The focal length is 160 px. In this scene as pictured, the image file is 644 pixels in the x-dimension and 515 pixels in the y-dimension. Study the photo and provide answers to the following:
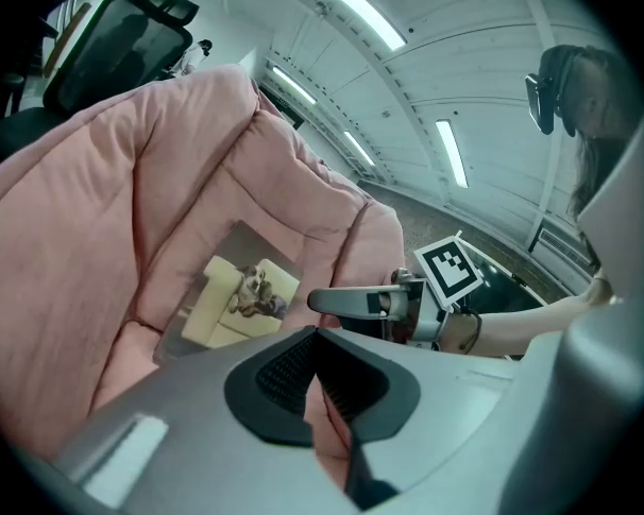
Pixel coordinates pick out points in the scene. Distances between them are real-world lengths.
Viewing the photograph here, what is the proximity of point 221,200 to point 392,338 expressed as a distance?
33.9cm

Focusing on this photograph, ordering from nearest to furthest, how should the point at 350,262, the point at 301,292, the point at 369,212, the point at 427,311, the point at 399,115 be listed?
1. the point at 427,311
2. the point at 301,292
3. the point at 350,262
4. the point at 369,212
5. the point at 399,115

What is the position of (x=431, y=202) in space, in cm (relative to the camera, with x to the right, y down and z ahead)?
(284.2, -140.2, 356.7)

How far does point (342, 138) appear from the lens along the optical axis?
4.014 metres

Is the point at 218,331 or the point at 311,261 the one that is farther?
the point at 311,261

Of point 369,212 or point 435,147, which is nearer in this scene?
point 369,212

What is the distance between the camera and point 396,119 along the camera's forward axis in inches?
91.92

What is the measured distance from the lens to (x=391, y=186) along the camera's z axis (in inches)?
180.31

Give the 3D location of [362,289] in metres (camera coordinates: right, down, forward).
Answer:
(0.042, 0.033, 0.162)

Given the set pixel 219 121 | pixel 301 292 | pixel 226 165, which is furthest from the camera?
pixel 301 292

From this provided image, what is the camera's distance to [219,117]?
17.9 cm

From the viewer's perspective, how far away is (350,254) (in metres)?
0.420

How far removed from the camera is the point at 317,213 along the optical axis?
0.362 metres

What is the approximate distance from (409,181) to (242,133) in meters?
5.074

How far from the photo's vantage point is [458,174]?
6.445 feet

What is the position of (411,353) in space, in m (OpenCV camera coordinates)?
(0.047, 0.050, 0.071)

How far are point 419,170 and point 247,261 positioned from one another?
14.736ft

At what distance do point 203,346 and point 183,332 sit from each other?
1.36 inches

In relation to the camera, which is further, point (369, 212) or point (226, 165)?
point (369, 212)

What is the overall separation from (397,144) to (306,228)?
408.2 centimetres

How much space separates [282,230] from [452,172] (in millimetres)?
3807

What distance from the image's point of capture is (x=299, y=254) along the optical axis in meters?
0.364

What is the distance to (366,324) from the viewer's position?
18.0cm
